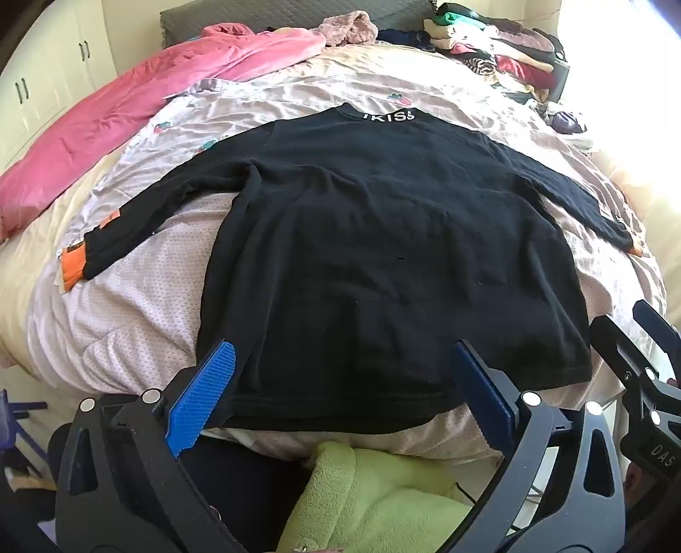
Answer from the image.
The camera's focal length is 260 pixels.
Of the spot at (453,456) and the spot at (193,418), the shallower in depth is the spot at (193,418).
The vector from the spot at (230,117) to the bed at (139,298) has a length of 39.2 cm.
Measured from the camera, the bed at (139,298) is 20.2 cm away.
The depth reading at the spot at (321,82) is 52.0 cm.
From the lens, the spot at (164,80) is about 52.9 cm away.
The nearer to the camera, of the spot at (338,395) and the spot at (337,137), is the spot at (338,395).
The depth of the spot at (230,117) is 41.7 cm.
